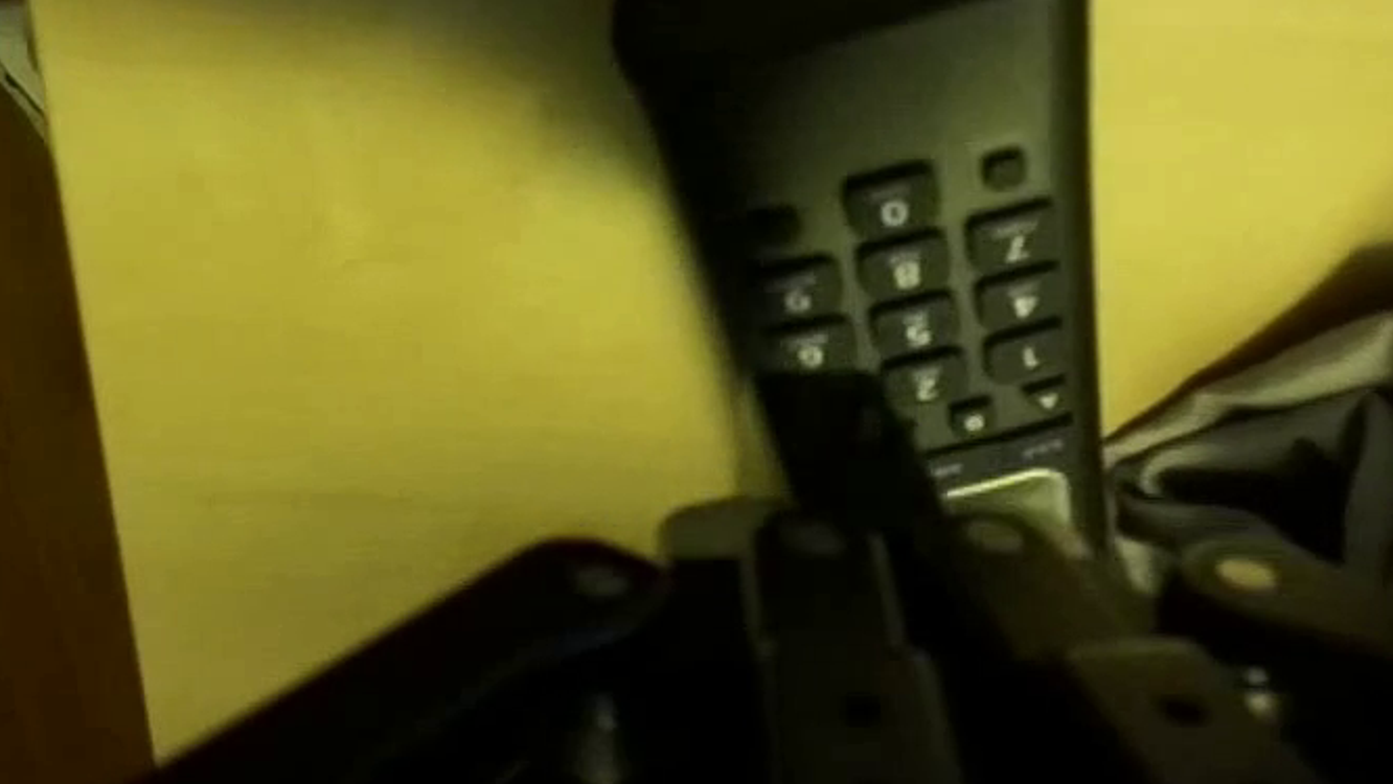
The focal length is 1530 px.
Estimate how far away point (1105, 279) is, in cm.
22.2
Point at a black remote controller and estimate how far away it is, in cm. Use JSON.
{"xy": [852, 51], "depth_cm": 16.2}
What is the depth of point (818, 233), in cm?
17.8
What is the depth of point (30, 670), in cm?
210.4
